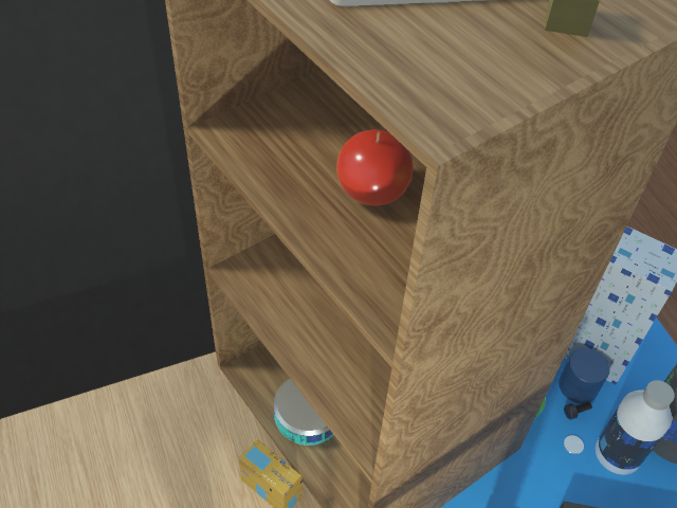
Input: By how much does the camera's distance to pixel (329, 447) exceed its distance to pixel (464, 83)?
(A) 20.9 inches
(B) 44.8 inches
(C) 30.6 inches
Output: A
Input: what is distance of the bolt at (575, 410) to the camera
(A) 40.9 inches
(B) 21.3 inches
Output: A
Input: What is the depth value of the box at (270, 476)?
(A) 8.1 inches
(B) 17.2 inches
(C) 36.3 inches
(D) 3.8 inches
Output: C
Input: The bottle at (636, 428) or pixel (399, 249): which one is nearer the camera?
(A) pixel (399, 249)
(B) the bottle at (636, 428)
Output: A
